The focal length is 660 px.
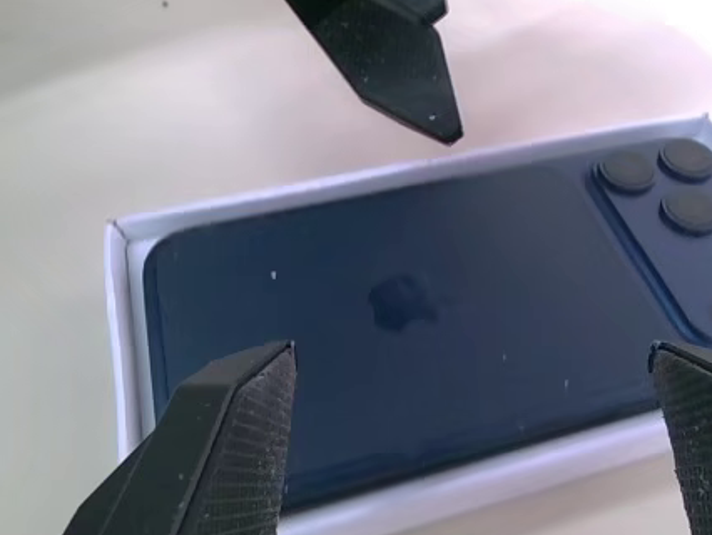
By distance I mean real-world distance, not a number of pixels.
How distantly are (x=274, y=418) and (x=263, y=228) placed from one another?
0.305ft

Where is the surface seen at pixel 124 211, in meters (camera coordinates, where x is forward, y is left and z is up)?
(0.221, 0.074, 0.018)

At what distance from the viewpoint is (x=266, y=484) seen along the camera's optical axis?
83mm

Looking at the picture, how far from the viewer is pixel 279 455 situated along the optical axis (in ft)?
0.300

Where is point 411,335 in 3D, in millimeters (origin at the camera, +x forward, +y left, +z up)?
(150, -13, -16)

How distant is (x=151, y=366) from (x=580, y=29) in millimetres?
230

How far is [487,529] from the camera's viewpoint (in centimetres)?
14.0

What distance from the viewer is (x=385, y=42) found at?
0.164 m

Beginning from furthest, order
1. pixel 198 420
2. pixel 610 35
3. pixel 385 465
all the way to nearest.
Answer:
pixel 610 35, pixel 385 465, pixel 198 420

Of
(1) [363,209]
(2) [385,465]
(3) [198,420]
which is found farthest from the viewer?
(1) [363,209]

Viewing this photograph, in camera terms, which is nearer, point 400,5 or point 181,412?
point 181,412

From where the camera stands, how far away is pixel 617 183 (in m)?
0.178

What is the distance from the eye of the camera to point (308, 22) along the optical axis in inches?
6.79

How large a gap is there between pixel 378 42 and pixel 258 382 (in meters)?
0.108

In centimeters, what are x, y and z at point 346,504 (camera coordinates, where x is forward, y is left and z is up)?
(13.0, 0.2, -4.8)

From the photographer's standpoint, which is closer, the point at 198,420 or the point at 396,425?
the point at 198,420

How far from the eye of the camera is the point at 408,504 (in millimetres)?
132

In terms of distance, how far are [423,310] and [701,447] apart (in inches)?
3.15

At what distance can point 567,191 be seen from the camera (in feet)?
0.595

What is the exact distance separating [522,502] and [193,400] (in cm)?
9.5

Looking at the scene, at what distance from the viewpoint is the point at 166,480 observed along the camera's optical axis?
0.065m

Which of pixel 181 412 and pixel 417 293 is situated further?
pixel 417 293

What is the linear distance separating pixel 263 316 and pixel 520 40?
18.5 cm
